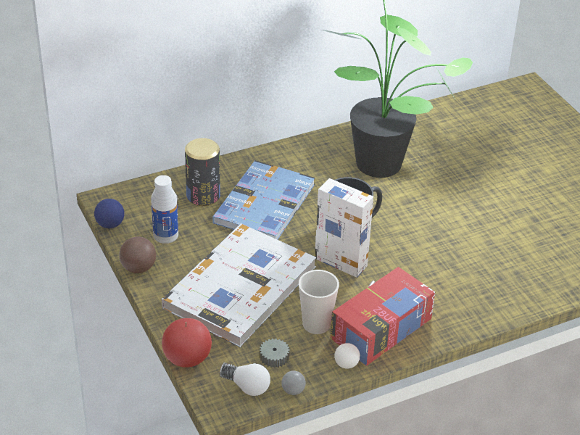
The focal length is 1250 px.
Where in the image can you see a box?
(383,315)

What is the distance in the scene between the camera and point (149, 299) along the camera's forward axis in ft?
7.30

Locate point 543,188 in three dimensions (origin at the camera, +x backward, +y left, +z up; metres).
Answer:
(-2.493, -0.507, 0.059)

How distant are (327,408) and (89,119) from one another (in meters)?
1.12

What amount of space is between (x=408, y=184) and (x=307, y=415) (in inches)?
36.68

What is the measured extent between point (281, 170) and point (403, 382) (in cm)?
101.5

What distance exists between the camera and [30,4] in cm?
467.8

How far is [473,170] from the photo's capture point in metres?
2.53

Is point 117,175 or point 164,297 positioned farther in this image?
point 117,175

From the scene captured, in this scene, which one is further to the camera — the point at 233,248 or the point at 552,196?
the point at 552,196

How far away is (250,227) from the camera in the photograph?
2354mm

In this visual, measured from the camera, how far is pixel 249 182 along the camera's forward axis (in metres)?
2.46

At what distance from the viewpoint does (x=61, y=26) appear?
232.7 centimetres

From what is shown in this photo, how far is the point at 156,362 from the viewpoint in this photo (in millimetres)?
3018

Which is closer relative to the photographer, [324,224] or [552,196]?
[324,224]

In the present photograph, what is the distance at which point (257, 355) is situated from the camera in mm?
2129

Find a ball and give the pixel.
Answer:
[346,355]

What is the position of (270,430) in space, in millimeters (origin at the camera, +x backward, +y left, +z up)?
(-3159, 49, -540)

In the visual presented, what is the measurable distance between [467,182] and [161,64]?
0.66 meters
